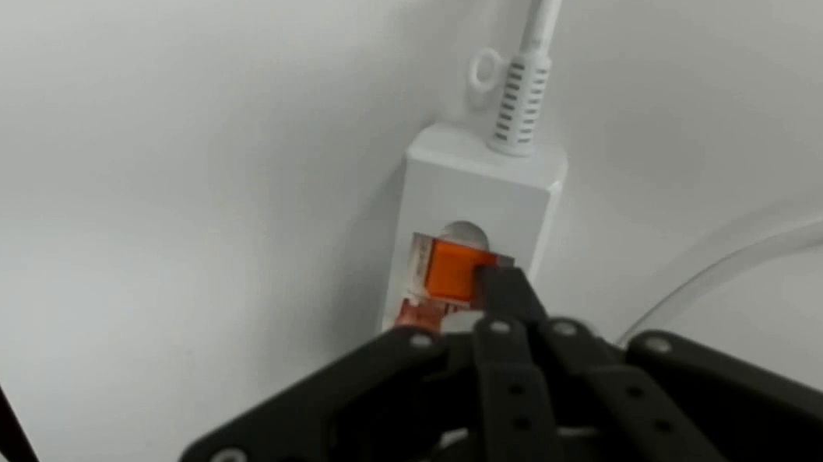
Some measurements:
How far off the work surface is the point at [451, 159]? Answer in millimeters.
27

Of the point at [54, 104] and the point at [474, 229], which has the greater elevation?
point at [474, 229]

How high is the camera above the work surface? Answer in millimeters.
204

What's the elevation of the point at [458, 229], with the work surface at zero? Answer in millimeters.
29

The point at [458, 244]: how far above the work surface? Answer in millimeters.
30

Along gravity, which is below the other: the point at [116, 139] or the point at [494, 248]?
point at [116, 139]

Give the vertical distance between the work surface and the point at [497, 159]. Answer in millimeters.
22

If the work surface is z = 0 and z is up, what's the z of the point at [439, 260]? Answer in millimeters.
36

